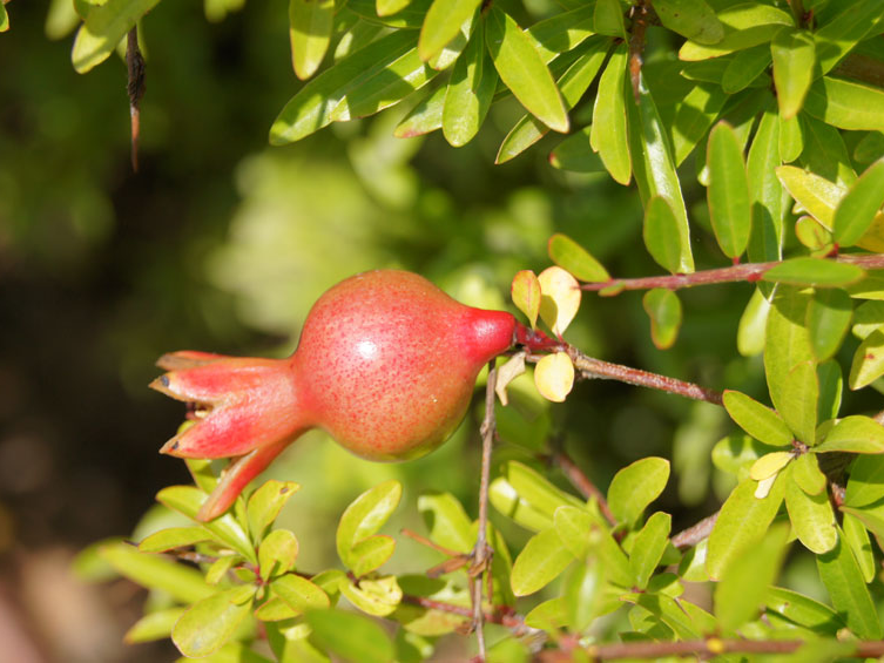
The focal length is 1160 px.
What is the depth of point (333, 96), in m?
0.21
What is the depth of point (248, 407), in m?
0.22
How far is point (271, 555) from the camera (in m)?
0.22
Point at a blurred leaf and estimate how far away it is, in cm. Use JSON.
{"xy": [339, 86], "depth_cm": 21.3}
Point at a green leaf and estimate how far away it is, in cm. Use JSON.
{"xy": [659, 175], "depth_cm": 21.0}
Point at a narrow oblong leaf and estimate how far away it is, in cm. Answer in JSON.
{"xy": [728, 191], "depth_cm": 19.1}
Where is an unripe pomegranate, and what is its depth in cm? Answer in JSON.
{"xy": [341, 379], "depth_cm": 20.9}
